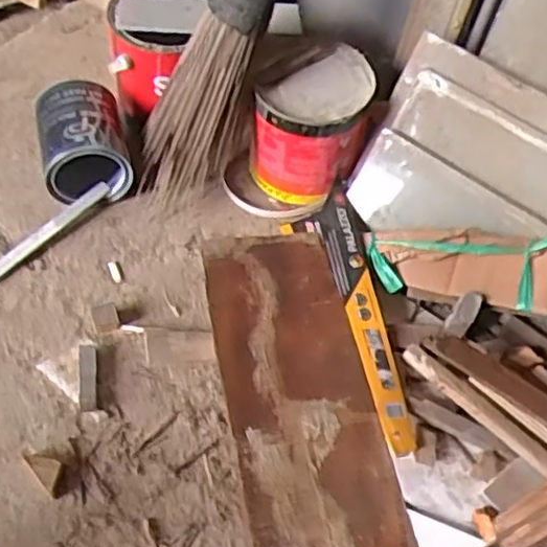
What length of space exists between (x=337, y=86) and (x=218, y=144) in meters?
0.167

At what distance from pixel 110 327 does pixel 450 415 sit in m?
0.404

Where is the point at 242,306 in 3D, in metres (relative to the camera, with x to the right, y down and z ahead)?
(-0.027, 0.029, 0.620)

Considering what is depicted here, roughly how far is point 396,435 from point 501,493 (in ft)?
0.415

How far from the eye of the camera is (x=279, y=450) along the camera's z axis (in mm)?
547

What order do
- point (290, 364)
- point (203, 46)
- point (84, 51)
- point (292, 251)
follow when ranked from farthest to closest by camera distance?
point (84, 51) > point (203, 46) > point (292, 251) > point (290, 364)

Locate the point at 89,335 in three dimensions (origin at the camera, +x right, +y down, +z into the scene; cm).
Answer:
(-21.6, 7.2, 83.7)

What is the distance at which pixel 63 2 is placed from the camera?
1.173 metres

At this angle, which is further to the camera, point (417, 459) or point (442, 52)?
point (442, 52)

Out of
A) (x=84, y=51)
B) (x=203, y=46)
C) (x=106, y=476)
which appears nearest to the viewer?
(x=106, y=476)

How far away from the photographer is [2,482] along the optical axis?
2.403 feet

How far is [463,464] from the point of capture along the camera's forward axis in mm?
791

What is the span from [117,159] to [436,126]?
393 millimetres

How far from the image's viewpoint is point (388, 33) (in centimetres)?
108.9

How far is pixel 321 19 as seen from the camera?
3.305 feet

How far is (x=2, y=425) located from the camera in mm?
767

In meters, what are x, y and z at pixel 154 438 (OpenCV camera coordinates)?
(-0.130, 0.180, 0.772)

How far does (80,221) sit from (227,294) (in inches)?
14.28

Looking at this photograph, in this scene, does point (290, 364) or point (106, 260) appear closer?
point (290, 364)

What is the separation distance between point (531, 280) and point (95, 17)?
76.8cm

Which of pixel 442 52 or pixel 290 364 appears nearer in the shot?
pixel 290 364

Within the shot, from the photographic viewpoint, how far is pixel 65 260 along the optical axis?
886 mm

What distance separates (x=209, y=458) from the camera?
76.9cm
